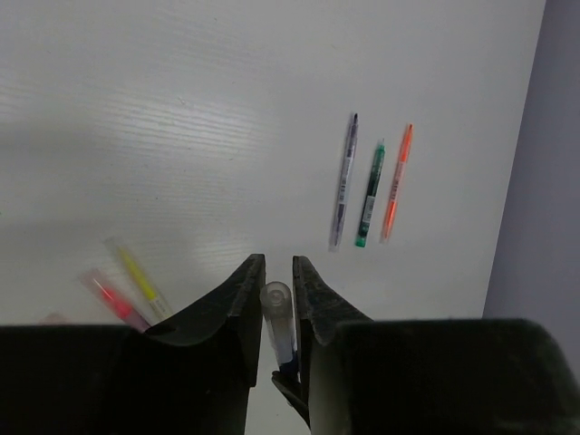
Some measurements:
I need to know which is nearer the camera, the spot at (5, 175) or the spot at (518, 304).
The spot at (5, 175).
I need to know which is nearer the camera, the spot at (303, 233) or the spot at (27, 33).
The spot at (27, 33).
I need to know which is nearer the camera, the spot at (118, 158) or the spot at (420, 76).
The spot at (118, 158).
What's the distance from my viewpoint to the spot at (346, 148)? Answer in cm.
The camera is 36.2 centimeters from the spot at (346, 148).
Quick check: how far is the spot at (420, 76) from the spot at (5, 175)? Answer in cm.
I get 40.5 centimeters.
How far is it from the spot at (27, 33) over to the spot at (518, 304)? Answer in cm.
I get 77.4 centimeters.
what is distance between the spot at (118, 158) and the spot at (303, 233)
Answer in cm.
About 17.8 centimeters, straight-line.
